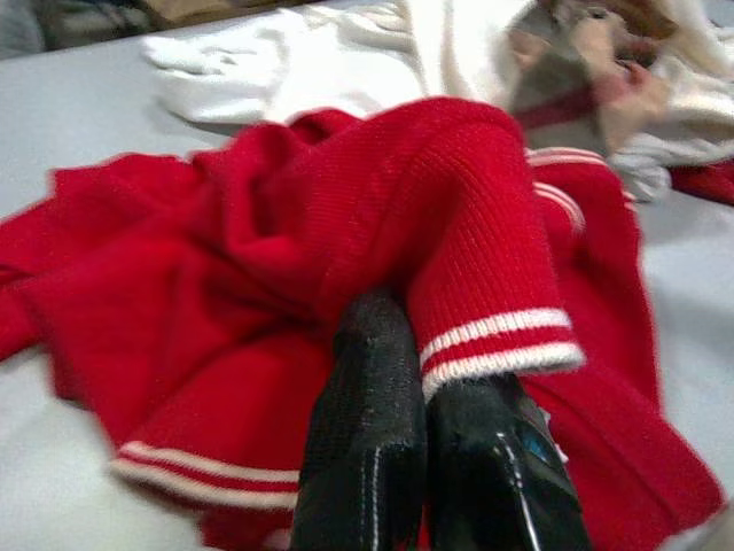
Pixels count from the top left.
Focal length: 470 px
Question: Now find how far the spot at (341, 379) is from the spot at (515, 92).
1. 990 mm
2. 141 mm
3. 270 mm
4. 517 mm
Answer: 3

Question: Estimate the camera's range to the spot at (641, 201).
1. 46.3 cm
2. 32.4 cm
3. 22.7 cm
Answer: 2

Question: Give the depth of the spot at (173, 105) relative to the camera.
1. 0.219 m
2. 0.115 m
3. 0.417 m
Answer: 3

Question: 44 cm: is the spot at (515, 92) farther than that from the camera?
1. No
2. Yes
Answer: 1

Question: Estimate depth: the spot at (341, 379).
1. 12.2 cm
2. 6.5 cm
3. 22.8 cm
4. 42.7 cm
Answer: 2

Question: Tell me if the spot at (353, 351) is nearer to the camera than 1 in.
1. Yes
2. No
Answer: 2

